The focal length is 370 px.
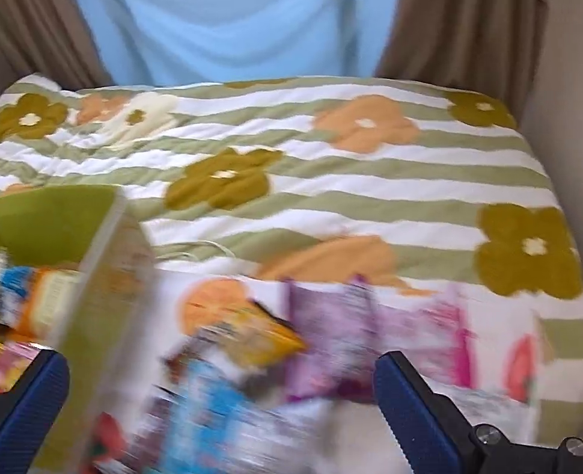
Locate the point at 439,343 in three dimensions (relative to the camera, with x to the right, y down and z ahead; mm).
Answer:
(138, 93, 308)

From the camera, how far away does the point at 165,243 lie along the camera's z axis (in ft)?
2.42

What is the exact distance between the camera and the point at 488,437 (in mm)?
72

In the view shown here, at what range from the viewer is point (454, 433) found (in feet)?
0.25

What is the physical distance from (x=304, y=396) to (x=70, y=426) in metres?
0.21

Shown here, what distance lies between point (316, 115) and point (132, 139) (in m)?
0.56

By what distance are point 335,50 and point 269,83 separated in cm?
41.8

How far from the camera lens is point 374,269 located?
672 mm

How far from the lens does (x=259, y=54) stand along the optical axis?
139.1 cm

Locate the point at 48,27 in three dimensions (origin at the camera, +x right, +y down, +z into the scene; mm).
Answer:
(-955, -910, 1112)

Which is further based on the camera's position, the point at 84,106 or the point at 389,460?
the point at 84,106

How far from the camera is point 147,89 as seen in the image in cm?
125.7

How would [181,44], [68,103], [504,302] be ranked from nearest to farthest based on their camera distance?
[504,302] < [68,103] < [181,44]

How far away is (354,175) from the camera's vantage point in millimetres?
845

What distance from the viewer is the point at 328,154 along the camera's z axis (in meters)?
0.91

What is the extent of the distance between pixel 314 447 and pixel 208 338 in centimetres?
13.5

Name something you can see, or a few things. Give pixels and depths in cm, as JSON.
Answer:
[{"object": "bed", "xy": [337, 177], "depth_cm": 84.3}, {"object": "blue sheet", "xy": [229, 2], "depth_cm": 124.0}, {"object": "yellow packet", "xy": [265, 328], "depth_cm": 31.4}]

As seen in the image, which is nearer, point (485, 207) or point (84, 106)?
point (485, 207)
